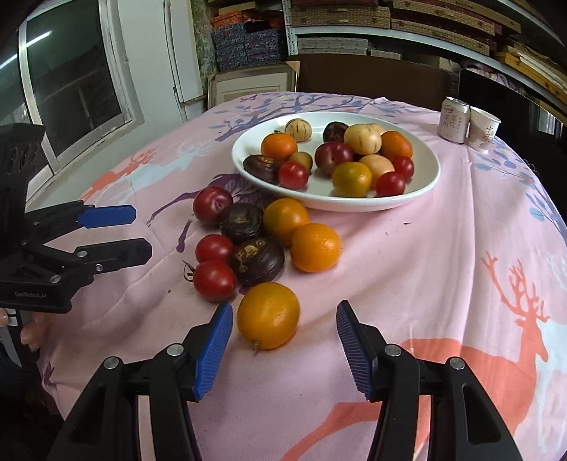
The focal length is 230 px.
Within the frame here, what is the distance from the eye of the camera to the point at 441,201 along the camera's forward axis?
217 millimetres

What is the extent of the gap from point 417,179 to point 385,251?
0.112 metres

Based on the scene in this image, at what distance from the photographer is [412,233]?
0.188 metres

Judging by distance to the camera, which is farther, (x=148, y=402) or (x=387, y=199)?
(x=387, y=199)

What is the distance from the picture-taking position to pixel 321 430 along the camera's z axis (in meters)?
0.087

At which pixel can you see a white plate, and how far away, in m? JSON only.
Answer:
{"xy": [415, 194], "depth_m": 0.177}

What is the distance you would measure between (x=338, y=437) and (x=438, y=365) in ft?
0.224

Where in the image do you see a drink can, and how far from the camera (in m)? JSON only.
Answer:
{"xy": [453, 120], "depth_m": 0.325}

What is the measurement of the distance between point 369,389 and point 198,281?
0.125 metres

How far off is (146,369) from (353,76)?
1344 mm

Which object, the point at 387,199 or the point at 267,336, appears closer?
the point at 267,336

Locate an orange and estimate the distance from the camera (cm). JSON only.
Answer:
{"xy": [268, 315], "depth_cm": 11.8}

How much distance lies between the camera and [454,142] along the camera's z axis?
35.0 cm

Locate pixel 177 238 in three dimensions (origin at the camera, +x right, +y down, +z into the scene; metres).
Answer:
(-0.108, 0.007, 0.216)

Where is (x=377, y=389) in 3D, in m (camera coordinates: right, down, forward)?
(0.031, 0.052, 0.058)

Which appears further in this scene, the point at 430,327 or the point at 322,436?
the point at 430,327

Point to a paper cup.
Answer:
(483,129)

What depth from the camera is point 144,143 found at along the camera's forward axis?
3.766 feet

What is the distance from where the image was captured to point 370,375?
64 mm

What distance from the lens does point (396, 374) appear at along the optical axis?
0.058 m

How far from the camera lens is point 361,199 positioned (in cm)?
17.4
